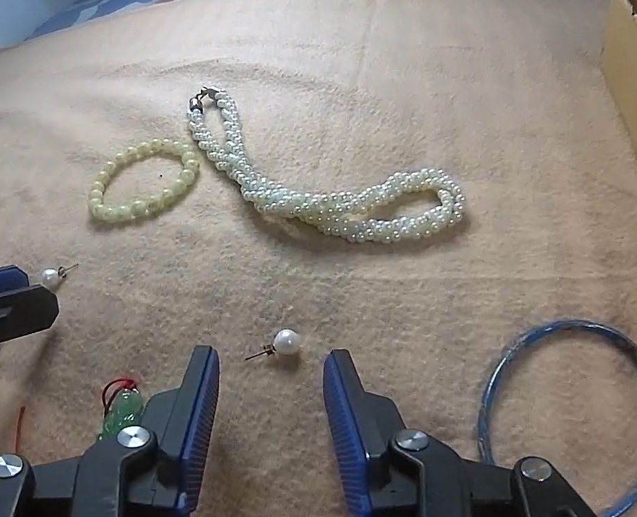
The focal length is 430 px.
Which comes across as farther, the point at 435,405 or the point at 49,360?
the point at 49,360

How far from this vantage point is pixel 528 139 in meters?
0.182

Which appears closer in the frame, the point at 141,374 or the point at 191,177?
the point at 141,374

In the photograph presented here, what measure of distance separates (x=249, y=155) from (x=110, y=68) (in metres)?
0.192

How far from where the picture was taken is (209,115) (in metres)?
0.222

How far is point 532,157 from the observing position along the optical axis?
0.572 feet

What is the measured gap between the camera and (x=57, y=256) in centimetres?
17.7

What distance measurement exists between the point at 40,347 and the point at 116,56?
0.872ft

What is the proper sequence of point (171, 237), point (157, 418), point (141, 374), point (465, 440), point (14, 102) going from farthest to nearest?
point (14, 102) > point (171, 237) > point (141, 374) > point (465, 440) > point (157, 418)

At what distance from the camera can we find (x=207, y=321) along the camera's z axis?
0.147 m

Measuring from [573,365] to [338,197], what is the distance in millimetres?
108

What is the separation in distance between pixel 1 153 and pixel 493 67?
34.8 centimetres

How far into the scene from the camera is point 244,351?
0.455 feet

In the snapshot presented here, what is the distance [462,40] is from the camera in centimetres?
23.8

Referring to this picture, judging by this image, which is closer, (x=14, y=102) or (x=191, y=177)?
(x=191, y=177)

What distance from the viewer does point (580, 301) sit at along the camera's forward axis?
131 millimetres

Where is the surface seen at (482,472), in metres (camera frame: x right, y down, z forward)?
(0.033, 0.042, 0.072)

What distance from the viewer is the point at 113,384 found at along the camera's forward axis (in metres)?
0.135

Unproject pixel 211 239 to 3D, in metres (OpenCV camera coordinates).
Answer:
(-0.044, -0.008, 0.170)

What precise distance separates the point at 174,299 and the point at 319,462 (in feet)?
0.268

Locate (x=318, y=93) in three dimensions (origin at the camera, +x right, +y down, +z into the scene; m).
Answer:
(0.002, -0.090, 0.220)

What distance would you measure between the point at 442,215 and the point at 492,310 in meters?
0.041

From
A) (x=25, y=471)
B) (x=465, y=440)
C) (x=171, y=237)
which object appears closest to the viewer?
(x=25, y=471)
